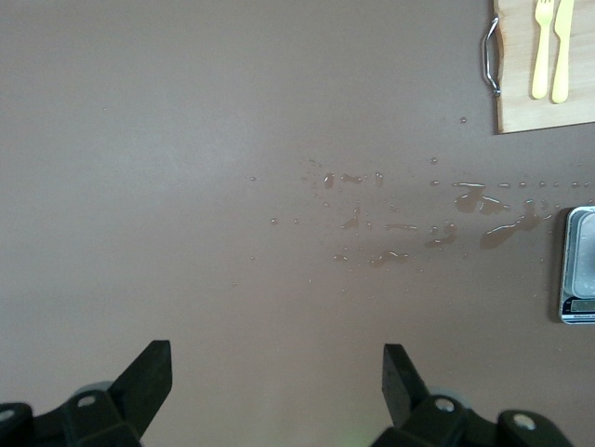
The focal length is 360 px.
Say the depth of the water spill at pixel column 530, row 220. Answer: 23.8 inches
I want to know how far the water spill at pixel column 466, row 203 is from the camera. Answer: 23.7 inches
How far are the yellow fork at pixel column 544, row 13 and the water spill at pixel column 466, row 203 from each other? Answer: 11.8 inches
